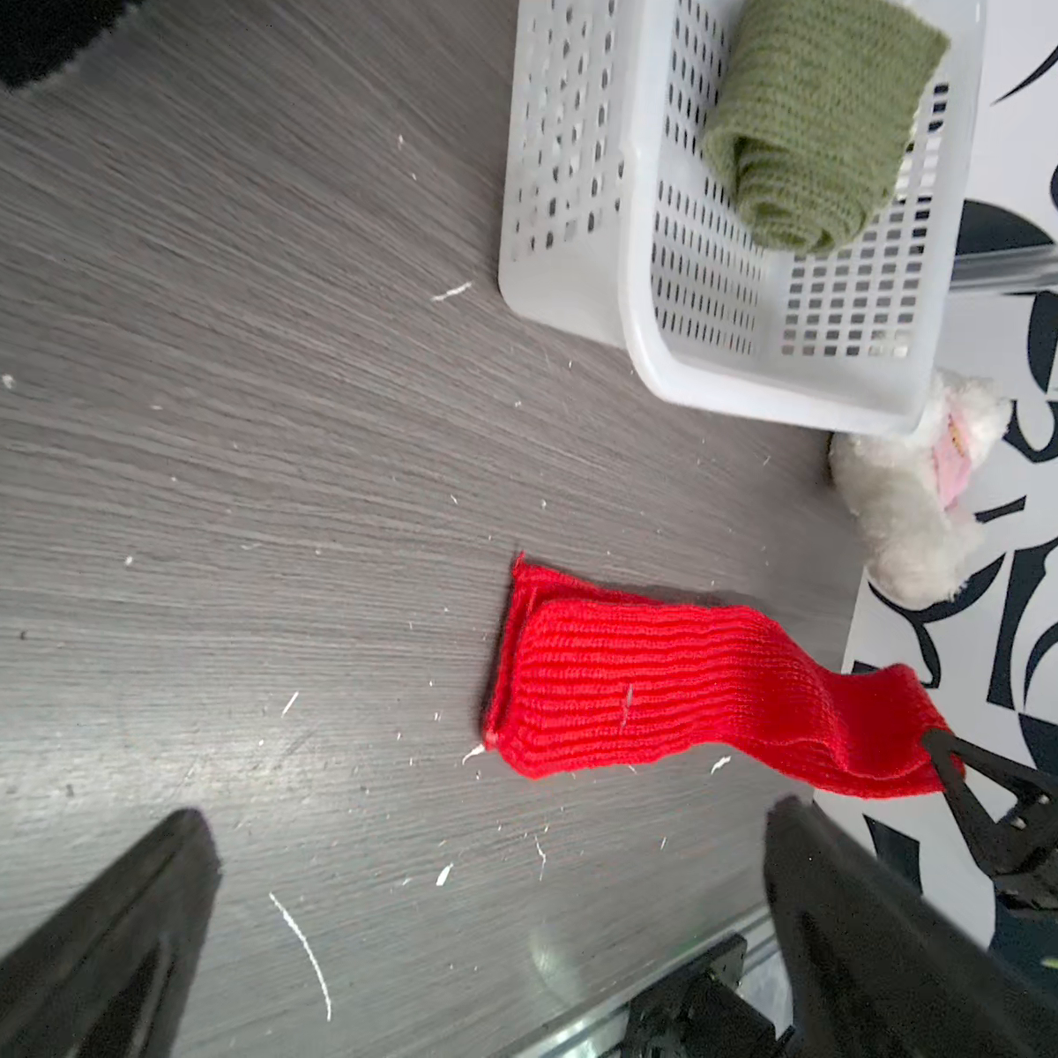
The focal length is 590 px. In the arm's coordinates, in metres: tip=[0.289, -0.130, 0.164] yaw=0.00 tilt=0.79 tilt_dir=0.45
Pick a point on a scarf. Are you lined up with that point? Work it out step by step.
Scarf: at (629, 697)
Where the gripper would land if lowered vertically: (186, 618)
Error right in the image ≈ 0.248 m
Error up in the image ≈ -0.101 m
Image right, in the arm's axes = (cos(yaw), sin(yaw)) = (cos(0.00), sin(0.00)) = (1.000, 0.000)
Image up, in the arm's axes = (-sin(yaw), cos(yaw)) = (0.000, 1.000)
Move = error right × image right + error up × image up = 0.248 × (1.000, 0.000) + (-0.101) × (0.000, 1.000) = (0.248, -0.101) m
Goal = tip + move = (0.289, -0.130) + (0.248, -0.101) = (0.537, -0.231) m
Distance to move = √(0.248² + (-0.101)²) = 0.268 m
Lined up (within 0.02 m)? 0.268 ≥ 0.02, so no
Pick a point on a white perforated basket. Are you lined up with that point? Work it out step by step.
White perforated basket: at (655, 367)
Where the gripper would land if lowered vertically: (186, 618)
Error right in the image ≈ 0.111 m
Error up in the image ≈ 0.078 m
Image right, in the arm's axes = (cos(yaw), sin(yaw)) = (cos(0.00), sin(0.00)) = (1.000, 0.000)
Image up, in the arm's axes = (-sin(yaw), cos(yaw)) = (0.000, 1.000)
Move = error right × image right + error up × image up = 0.111 × (1.000, 0.000) + 0.078 × (0.000, 1.000) = (0.111, 0.078) m
Goal = tip + move = (0.289, -0.130) + (0.111, 0.078) = (0.400, -0.052) m
Distance to move = √(0.111² + 0.078²) = 0.136 m
Lined up (within 0.02 m)? 0.136 ≥ 0.02, so no
